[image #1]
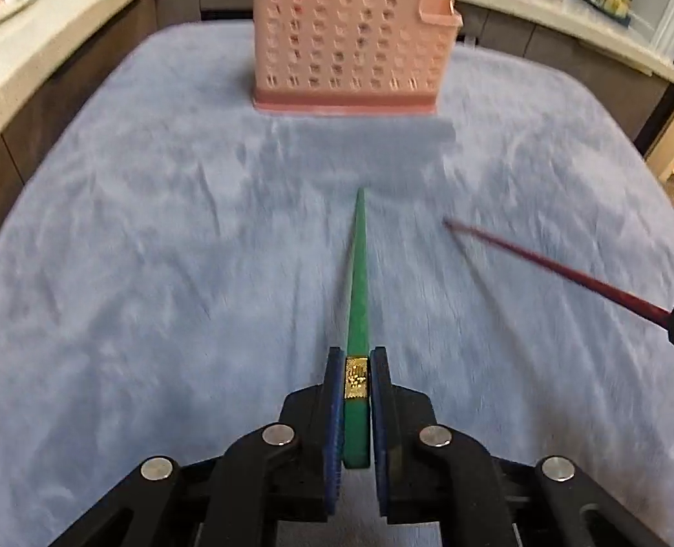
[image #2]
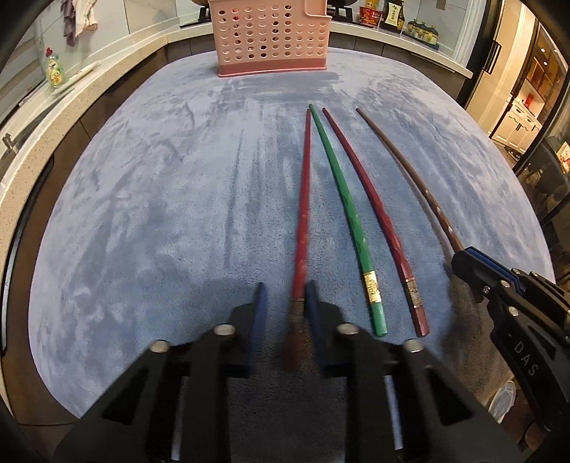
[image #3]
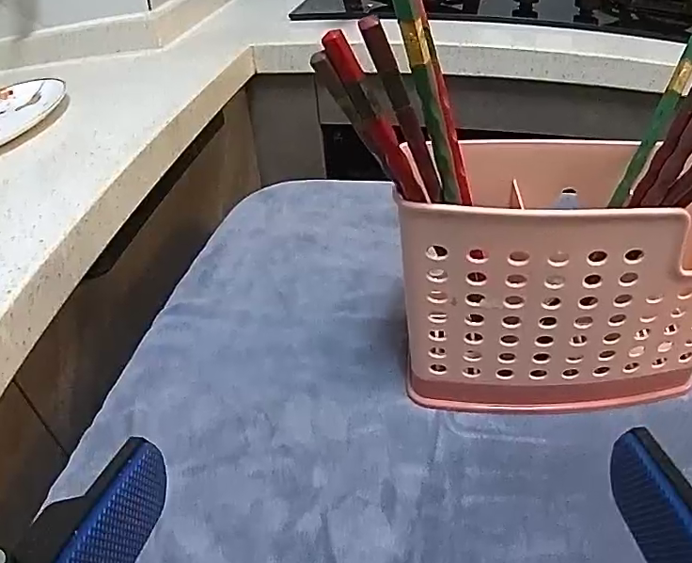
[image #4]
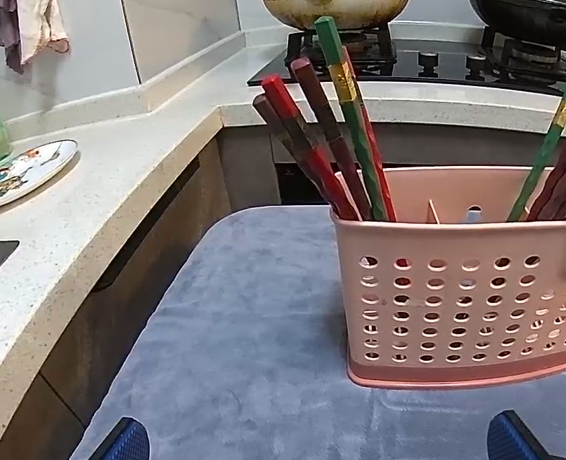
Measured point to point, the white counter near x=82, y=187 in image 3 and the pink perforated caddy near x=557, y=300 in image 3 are 377 mm apart.
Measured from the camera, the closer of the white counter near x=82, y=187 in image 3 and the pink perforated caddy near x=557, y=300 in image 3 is the pink perforated caddy.
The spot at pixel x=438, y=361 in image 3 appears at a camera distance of 315 mm.
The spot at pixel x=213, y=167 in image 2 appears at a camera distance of 172 mm.
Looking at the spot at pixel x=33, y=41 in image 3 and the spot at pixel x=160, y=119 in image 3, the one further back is the spot at pixel x=33, y=41 in image 3.
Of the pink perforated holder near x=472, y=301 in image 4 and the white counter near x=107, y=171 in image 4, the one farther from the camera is the white counter.
